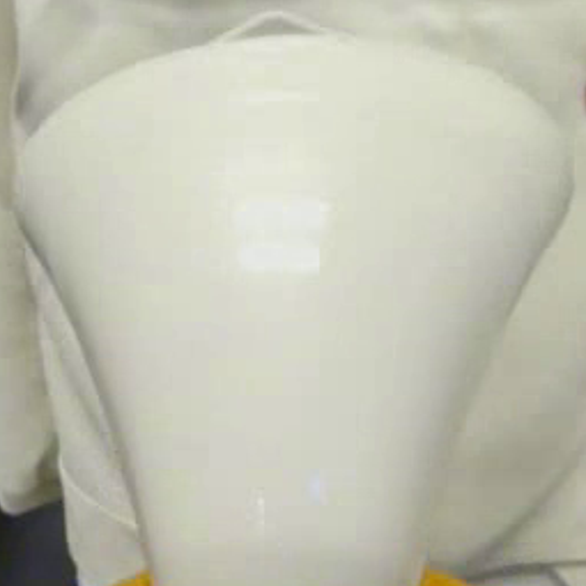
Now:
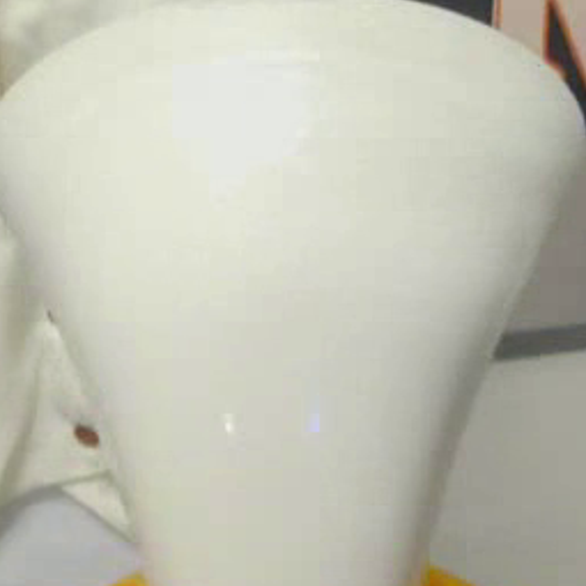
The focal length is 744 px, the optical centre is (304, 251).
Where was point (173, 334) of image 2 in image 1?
moved
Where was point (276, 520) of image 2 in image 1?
moved
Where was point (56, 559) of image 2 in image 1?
out of view
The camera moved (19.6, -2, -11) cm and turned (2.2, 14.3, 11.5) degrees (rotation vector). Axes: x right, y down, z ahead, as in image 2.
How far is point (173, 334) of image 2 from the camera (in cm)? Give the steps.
In image 1: it moved, so can't triangulate
Depth ≈ 10.1 cm
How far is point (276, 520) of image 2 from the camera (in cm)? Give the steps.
In image 1: it moved, so can't triangulate
Depth ≈ 9.8 cm
